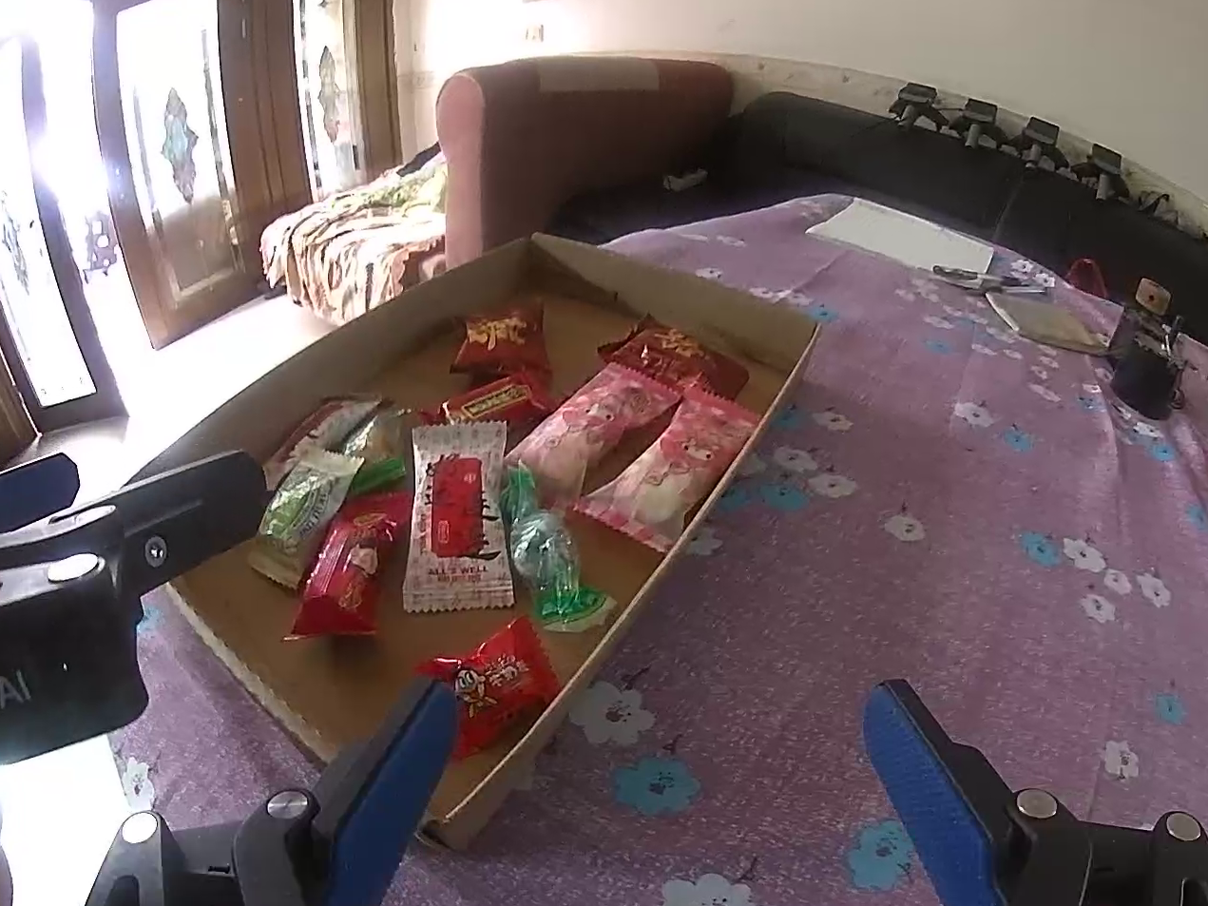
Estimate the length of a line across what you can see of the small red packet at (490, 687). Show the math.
True size ≈ 2.6 cm
Opposite edges: (472, 650), (511, 730)
Size in pixels = √((511 − 472)² + (730 − 650)²) = 89 px
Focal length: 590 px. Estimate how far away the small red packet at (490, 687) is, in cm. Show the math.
Distance = focal length × true size ÷ size in pixels = 590 × 2.6 ÷ 89 = 17.2 cm
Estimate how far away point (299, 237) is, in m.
1.775
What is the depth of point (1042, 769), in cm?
16.1
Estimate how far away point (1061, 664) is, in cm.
19.2
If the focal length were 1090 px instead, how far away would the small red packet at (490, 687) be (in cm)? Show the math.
Distance = focal length × true size ÷ size in pixels = 1090 × 2.6 ÷ 89 = 31.8 cm
